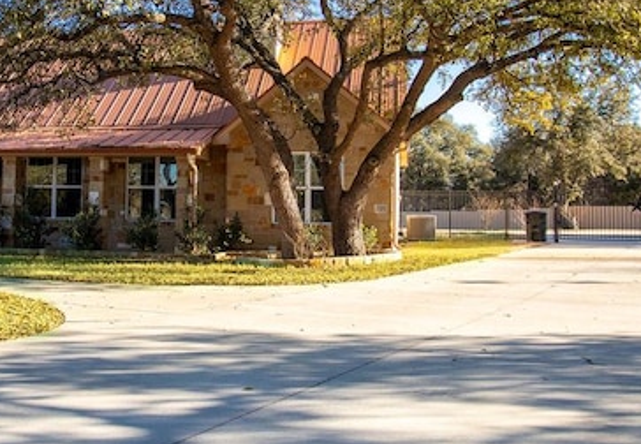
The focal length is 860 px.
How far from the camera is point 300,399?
6177mm

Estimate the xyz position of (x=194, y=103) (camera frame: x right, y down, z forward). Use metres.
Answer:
(-3.42, -3.23, 23.06)

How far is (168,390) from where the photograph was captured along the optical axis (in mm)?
6416

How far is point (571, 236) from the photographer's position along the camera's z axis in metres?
36.0

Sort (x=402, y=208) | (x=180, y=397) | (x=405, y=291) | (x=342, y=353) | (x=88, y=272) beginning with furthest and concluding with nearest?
1. (x=402, y=208)
2. (x=88, y=272)
3. (x=405, y=291)
4. (x=342, y=353)
5. (x=180, y=397)

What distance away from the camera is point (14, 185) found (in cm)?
2249

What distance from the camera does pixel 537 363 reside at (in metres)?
7.52

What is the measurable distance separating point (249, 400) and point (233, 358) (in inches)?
63.2

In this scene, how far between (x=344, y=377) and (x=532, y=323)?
3.79 m

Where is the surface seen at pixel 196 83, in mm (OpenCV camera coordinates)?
(-2621, -2915, 17893)

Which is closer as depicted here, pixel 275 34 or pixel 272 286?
pixel 272 286

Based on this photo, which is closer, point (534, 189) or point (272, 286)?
point (272, 286)

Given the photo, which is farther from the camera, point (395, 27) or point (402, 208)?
point (402, 208)

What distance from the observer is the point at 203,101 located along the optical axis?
75.8ft

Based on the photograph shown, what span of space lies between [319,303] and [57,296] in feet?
12.2

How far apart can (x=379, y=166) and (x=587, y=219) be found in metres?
30.1

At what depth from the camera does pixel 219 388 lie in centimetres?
649

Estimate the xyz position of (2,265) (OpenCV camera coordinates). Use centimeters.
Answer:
(-639, 87, 1703)

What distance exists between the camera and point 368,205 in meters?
22.5

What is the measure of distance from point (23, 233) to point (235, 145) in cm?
588

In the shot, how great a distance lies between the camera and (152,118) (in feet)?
74.9

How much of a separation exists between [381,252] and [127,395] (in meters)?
14.5

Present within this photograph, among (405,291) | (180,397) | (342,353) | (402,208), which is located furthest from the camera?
(402,208)
